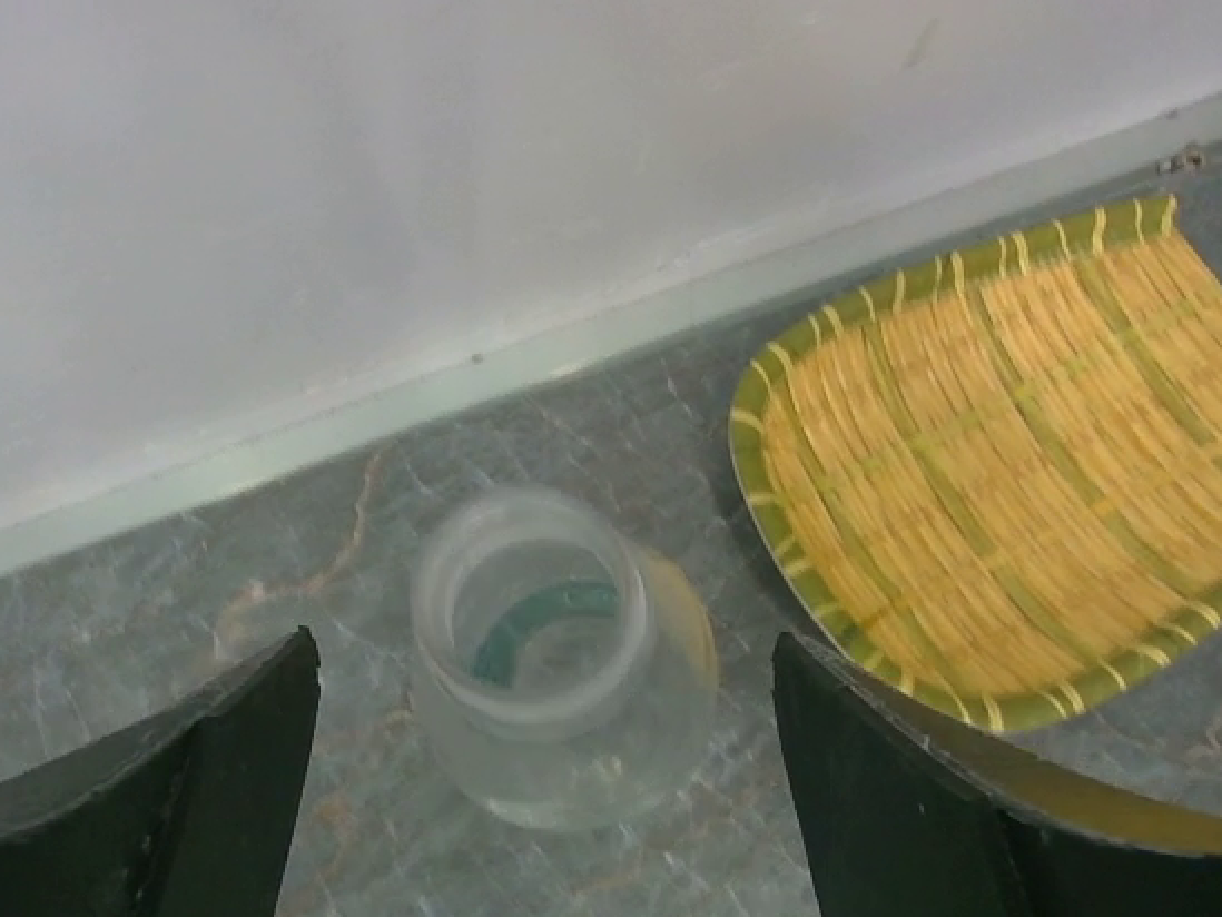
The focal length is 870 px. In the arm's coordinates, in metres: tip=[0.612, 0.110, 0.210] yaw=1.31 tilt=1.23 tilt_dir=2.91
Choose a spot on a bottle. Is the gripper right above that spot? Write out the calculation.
Bottle: pixel (564, 644)
Where the gripper would land: (545, 657)
Gap right in the image: about 0.006 m
Gap up in the image: about -0.007 m
Image right, in the arm's axes = (cos(yaw), sin(yaw)) = (cos(1.31), sin(1.31)) = (0.258, 0.966)
Image up, in the arm's axes = (-sin(yaw), cos(yaw)) = (-0.966, 0.258)
Move = gap right * image right + gap up * image up = 0.006 * (0.258, 0.966) + (-0.007) * (-0.966, 0.258) = (0.008, 0.004) m
Goal = tip + move = (0.612, 0.110) + (0.008, 0.004) = (0.620, 0.114) m
Distance to move = sqrt(0.008^2 + 0.004^2) = 0.009 m
Lined up (within 0.02 m)? 0.009 < 0.02, so yes
